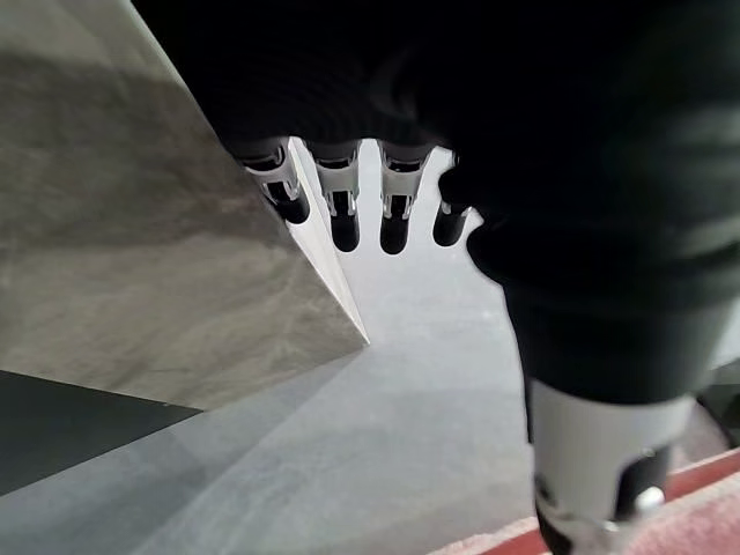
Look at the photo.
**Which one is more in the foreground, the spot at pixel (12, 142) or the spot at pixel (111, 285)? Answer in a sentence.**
Of the spot at pixel (12, 142) and the spot at pixel (111, 285), the lower depth value goes to the spot at pixel (12, 142).

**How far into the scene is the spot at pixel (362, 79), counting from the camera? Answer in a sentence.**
The distance between the lens and the spot at pixel (362, 79) is 6.1 centimeters.

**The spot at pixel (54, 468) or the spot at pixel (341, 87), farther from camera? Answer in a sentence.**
Comparing the spot at pixel (54, 468) with the spot at pixel (341, 87), the object at greater depth is the spot at pixel (54, 468).

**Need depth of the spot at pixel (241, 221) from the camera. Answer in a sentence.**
The z-distance from the camera to the spot at pixel (241, 221) is 12.8 centimeters.

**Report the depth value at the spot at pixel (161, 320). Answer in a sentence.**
The spot at pixel (161, 320) is at a depth of 16.4 centimeters.

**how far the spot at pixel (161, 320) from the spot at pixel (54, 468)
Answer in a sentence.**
The spot at pixel (161, 320) and the spot at pixel (54, 468) sit about 32.3 centimeters from each other.

